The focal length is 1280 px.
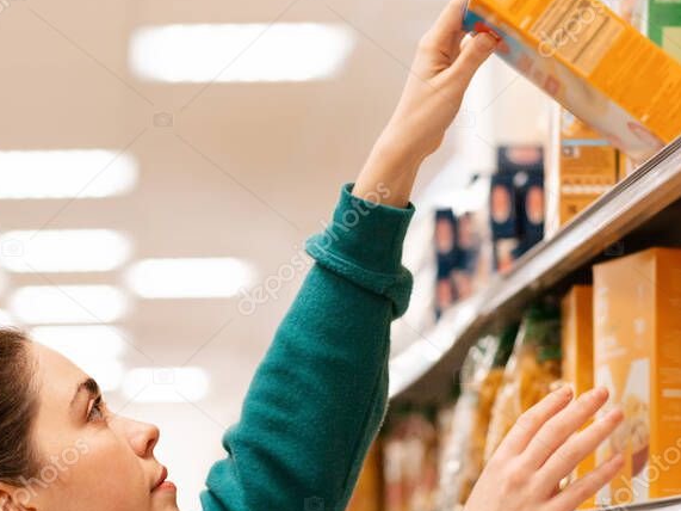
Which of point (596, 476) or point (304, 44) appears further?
point (304, 44)

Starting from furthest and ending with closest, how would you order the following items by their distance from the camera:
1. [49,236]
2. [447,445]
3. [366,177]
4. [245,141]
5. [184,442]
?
[184,442], [49,236], [245,141], [447,445], [366,177]

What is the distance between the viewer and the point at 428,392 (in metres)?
2.98

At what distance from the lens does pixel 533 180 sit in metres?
2.27

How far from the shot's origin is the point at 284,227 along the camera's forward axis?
8246 mm

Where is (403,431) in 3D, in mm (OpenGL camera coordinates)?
(155, -431, -3132)

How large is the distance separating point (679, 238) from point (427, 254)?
125cm

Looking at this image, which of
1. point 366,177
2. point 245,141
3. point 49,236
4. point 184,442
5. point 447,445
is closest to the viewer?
point 366,177

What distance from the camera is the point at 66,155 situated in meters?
6.62

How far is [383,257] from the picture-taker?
1.52 metres

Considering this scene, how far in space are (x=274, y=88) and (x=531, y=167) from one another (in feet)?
11.9

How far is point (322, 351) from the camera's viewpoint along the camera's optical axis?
154 centimetres

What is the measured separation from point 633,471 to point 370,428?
1.06 ft

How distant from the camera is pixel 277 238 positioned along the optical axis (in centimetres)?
846

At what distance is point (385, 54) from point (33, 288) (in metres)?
4.66

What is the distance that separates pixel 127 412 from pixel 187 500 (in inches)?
45.9

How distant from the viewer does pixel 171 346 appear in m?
11.6

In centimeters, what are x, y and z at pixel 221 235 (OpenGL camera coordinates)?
(-76, 13, -814)

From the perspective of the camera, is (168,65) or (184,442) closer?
(168,65)

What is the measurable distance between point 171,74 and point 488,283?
3823 mm

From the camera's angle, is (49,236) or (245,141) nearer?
(245,141)

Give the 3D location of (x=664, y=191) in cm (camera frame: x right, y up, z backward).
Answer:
(32, 6, -130)

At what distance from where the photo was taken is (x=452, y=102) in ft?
4.84
